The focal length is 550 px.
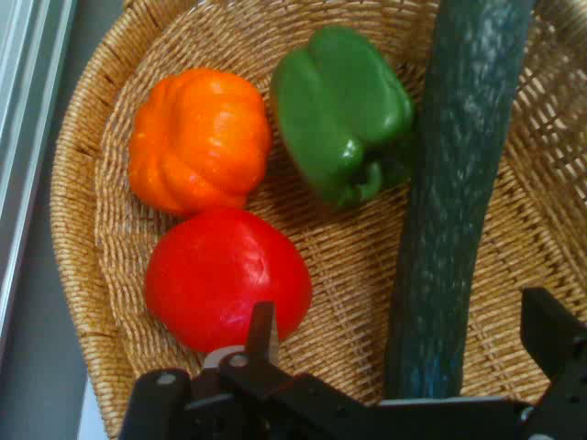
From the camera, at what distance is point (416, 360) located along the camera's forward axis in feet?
0.772

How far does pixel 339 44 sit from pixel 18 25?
24.9cm

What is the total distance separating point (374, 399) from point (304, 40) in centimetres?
21.0

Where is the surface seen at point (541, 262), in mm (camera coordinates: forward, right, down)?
(279, 123, 22)

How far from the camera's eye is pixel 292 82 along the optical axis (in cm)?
27.7

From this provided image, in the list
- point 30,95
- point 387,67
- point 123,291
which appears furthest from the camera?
point 30,95

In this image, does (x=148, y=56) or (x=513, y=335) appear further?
(x=148, y=56)

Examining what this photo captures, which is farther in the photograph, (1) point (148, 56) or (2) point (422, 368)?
(1) point (148, 56)

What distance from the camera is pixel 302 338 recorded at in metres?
0.294

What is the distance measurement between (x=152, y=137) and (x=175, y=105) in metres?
0.021

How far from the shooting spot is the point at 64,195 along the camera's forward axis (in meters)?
0.287

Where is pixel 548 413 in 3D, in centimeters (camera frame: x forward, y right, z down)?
(10.3, 4.7, 3.6)

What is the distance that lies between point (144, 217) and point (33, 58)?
16.0cm

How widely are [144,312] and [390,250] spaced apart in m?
0.134

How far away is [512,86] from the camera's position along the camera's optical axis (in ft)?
0.755

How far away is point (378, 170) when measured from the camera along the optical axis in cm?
27.0

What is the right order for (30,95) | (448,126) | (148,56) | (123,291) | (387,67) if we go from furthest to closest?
1. (30,95)
2. (148,56)
3. (123,291)
4. (387,67)
5. (448,126)

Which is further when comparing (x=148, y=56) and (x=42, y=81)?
(x=42, y=81)

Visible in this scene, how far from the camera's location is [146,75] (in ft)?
1.059

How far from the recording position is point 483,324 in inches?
10.92

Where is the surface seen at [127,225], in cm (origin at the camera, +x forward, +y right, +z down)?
(31.0, -9.3, 0.3)

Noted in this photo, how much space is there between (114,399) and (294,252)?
0.107m

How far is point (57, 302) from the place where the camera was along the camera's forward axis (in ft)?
1.227
